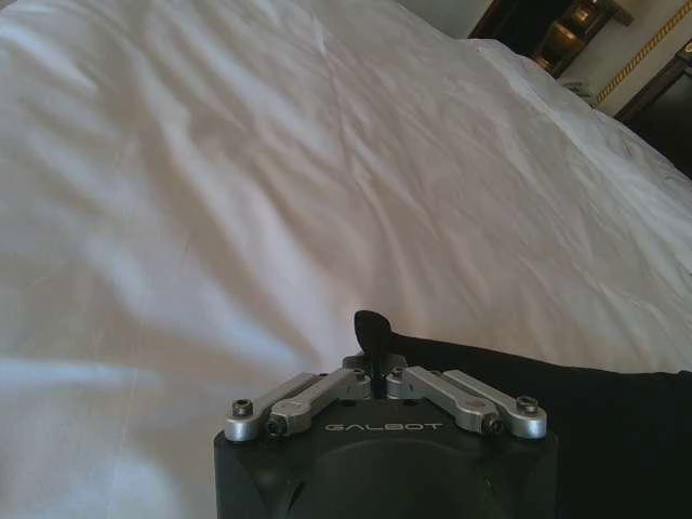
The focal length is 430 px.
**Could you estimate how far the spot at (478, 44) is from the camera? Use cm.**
approximately 163.5 cm

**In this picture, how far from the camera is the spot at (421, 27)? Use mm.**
approximately 1244 mm

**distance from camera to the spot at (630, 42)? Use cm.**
approximately 219.0 cm

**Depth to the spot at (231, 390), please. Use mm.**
approximately 200 mm

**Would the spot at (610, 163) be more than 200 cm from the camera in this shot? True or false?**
false

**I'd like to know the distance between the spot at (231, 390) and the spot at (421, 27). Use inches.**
approximately 51.8 in

